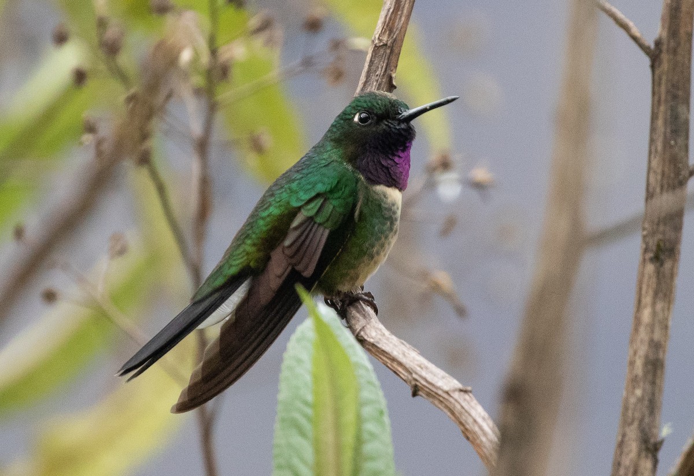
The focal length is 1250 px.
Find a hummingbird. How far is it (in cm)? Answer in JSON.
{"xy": [298, 244], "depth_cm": 28.9}
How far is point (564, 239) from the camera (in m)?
0.155
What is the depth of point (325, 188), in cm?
30.0
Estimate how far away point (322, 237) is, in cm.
29.1
